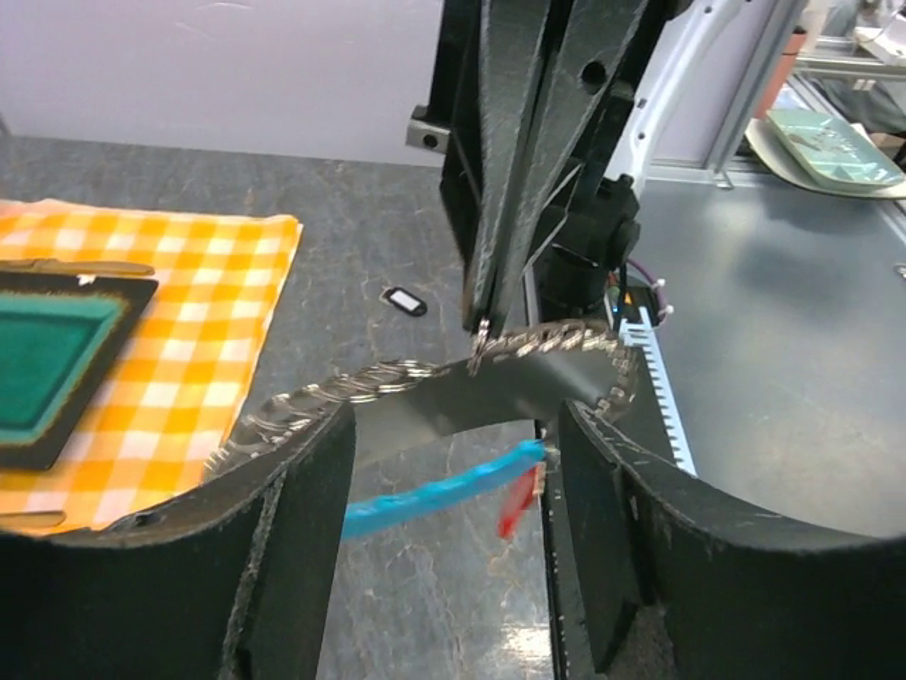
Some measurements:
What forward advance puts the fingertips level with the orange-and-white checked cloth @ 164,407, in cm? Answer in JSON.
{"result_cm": 17.0}

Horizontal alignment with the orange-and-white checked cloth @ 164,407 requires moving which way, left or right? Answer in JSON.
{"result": "left"}

